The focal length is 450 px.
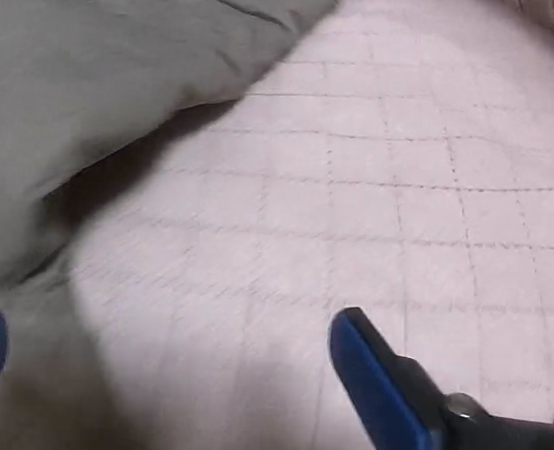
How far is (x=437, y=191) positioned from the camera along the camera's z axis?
22.4 centimetres

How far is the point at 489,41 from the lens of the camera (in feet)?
0.932

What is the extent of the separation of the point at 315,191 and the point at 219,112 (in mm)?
87

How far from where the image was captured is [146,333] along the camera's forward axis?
0.655 feet

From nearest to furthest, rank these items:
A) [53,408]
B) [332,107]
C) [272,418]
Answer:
[53,408]
[272,418]
[332,107]

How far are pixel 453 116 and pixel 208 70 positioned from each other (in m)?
0.148

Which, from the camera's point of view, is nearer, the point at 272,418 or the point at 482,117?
the point at 272,418

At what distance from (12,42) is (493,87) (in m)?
0.294

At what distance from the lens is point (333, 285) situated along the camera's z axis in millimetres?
204

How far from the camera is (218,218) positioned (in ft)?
0.755

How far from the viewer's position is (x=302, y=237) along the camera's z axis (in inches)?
8.61

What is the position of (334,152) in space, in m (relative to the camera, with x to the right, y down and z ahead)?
(0.033, -0.039, 0.246)

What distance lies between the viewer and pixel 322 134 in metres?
0.254

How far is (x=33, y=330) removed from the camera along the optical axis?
0.546ft

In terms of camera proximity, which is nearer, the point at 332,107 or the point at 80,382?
the point at 80,382

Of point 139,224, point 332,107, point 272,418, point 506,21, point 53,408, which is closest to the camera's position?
point 53,408

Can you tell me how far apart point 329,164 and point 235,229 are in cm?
6.3

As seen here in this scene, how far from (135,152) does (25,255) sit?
0.378 feet

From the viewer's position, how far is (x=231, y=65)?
263 mm

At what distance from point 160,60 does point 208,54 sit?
50 millimetres

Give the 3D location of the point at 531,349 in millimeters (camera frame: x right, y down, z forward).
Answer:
(118, 57, 173)

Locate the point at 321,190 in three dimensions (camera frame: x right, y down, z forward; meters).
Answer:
(0.023, -0.018, 0.233)

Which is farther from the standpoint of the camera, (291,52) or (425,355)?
(291,52)
